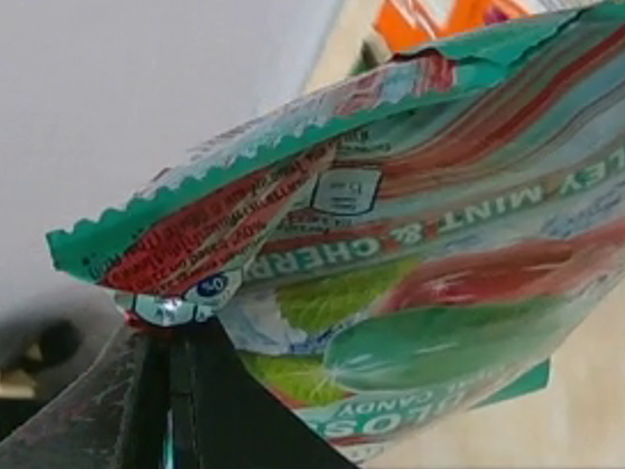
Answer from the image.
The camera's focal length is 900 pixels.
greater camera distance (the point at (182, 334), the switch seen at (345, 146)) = no switch in view
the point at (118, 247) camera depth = 106 mm
